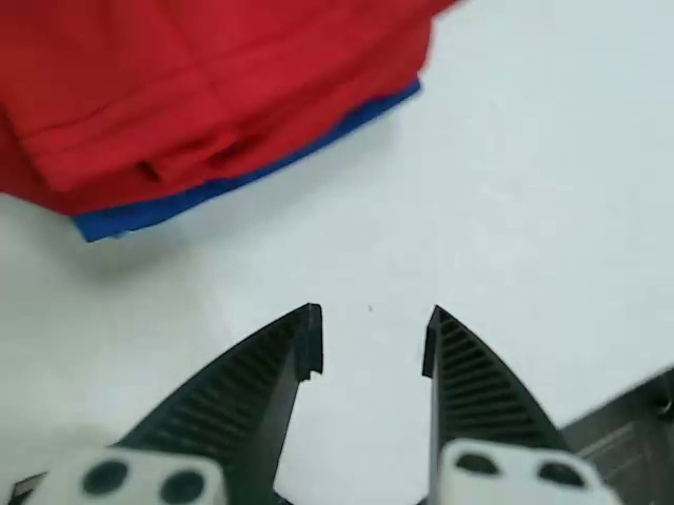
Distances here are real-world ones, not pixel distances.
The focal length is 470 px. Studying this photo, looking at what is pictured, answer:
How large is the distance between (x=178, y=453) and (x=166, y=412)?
0.012 m

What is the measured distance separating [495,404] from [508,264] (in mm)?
145

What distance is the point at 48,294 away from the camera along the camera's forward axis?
0.196 metres

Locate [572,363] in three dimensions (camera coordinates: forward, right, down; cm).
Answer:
(24.0, 11.3, 5.6)

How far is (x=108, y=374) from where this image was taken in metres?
0.205

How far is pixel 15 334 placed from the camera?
0.197 m

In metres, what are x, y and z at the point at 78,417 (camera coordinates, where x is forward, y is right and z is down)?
(0.206, -0.116, 0.071)

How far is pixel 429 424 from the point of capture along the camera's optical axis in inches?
9.16

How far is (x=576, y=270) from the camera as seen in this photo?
0.233 meters

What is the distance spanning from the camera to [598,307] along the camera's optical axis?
238 millimetres

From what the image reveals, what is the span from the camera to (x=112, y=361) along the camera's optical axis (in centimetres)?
20.5

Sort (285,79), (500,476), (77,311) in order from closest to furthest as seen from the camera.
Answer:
(500,476) < (285,79) < (77,311)

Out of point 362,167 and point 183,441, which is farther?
point 362,167

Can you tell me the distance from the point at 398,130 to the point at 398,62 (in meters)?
0.050

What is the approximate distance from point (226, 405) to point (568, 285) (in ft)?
0.635

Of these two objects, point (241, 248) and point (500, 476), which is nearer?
point (500, 476)

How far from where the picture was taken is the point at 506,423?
87 mm
